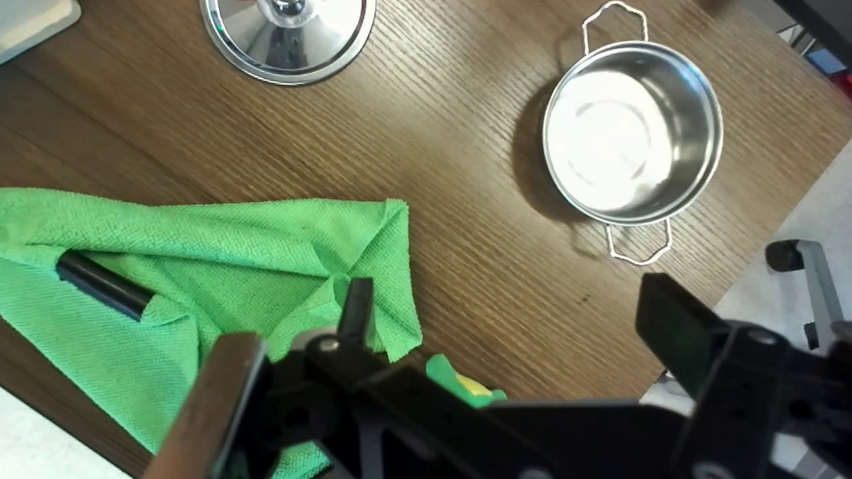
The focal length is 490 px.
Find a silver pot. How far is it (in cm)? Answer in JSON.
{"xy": [631, 132], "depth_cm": 30.4}
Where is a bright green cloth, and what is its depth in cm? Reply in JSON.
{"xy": [247, 267], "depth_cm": 28.6}
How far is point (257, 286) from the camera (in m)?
0.288
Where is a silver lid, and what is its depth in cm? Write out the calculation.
Position in the image: (291, 40)
Endpoints: (213, 42), (365, 42)
Size in pixels = 365 - 213 = 152 px
Physical size ≈ 8.7 cm
Depth = focal length · physical size / size in pixels = 490 · 8.7 / 152 = 28.0 cm
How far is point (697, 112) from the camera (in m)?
0.288
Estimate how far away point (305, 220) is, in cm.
28.0
